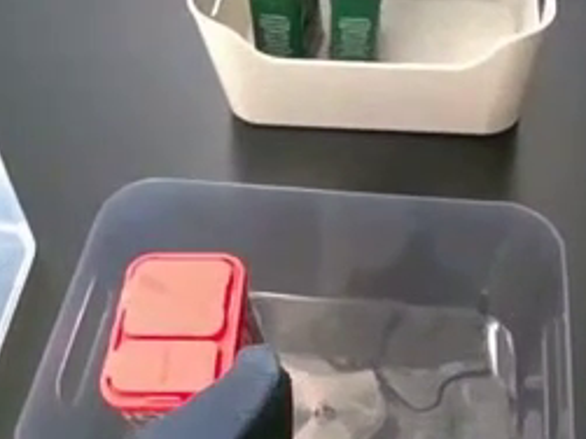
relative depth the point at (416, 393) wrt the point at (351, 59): -4 inches
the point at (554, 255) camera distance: 12 inches
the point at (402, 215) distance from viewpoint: 13 inches
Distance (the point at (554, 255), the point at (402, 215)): 3 inches
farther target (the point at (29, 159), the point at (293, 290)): the point at (29, 159)
